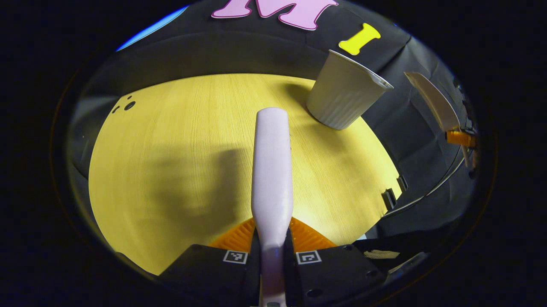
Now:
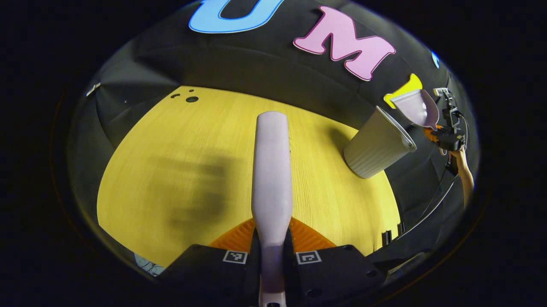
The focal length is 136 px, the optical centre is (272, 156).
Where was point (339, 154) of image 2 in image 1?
[303, 109]
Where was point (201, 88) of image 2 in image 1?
[137, 91]
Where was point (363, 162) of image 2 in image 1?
[334, 112]
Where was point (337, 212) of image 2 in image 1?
[318, 180]
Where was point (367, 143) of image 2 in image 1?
[332, 92]
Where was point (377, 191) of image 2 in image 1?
[361, 142]
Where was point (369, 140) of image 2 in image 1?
[333, 89]
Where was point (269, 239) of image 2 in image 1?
on the gripper
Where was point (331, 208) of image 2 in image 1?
[308, 177]
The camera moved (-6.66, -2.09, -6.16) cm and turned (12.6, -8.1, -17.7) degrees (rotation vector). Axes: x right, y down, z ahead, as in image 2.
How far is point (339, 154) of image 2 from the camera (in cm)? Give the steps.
Match in image 1: (303, 109)
Lens distortion: too large to triangulate
Estimated depth ~ 44.2 cm
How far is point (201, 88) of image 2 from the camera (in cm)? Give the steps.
Match in image 1: (137, 91)
Lens distortion: too large to triangulate
Estimated depth ~ 45.3 cm
